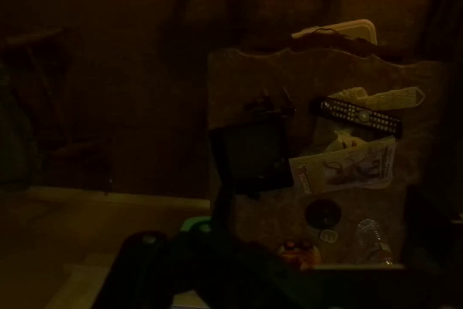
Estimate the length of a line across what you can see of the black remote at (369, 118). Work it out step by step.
True span ≈ 20.8 cm
Edge pixels: (312, 103), (402, 128)
Apparent span = √((402 − 312)² + (128 − 103)²) = 93 px
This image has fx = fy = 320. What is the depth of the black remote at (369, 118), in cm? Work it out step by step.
Distance = focal length × true span ÷ apparent span = 320 × 20.8 ÷ 93 = 71.6 cm
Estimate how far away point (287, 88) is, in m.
0.709
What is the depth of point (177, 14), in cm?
117.2
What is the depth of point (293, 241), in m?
0.883
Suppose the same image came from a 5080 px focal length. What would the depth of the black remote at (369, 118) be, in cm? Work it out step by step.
Distance = focal length × true span ÷ apparent span = 5080 × 20.8 ÷ 93 = 1136.2 cm
